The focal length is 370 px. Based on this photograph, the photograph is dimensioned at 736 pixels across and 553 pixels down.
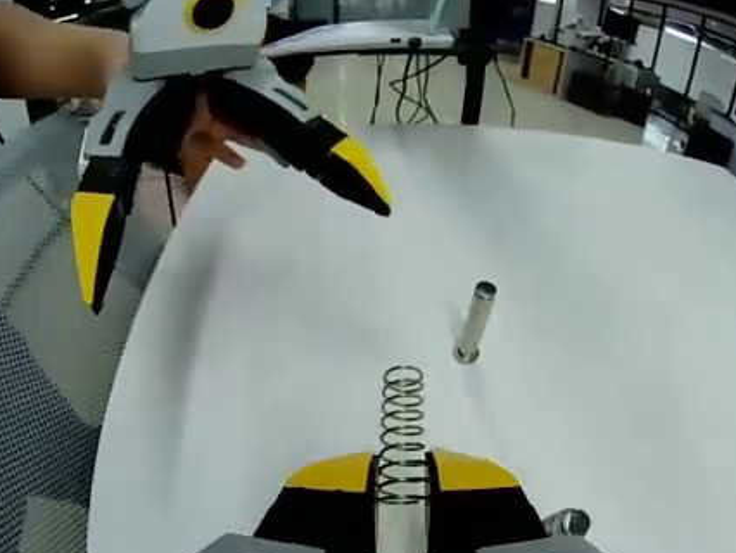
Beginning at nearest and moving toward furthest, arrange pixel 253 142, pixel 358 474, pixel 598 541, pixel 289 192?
pixel 358 474 < pixel 598 541 < pixel 253 142 < pixel 289 192

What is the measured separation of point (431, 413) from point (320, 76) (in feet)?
14.679

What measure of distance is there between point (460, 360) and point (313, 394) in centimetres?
9.1

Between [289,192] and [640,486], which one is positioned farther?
[289,192]

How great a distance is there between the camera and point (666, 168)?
50.8cm

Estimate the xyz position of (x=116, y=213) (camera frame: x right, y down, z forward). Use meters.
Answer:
(-0.108, -0.028, 0.128)

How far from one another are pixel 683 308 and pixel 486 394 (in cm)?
22.8

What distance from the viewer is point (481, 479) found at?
8.1 cm

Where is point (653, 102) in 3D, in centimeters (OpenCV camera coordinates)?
(397.7, -254.7, 355.8)

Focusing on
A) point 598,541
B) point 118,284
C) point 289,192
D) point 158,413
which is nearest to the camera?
point 598,541

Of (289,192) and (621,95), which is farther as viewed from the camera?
(621,95)

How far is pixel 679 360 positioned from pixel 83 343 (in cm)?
44.9

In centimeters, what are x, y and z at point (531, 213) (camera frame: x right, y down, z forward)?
(16.7, -6.7, 34.7)

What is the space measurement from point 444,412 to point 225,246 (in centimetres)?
22.9

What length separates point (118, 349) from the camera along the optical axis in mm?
232

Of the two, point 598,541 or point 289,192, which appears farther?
point 289,192

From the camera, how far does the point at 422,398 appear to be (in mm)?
197

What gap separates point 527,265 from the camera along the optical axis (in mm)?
284

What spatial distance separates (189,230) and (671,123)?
5943mm

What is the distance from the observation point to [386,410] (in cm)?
19.0

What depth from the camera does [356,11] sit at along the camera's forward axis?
4264mm

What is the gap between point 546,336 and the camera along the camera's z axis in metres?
0.228

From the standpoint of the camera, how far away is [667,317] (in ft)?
0.773
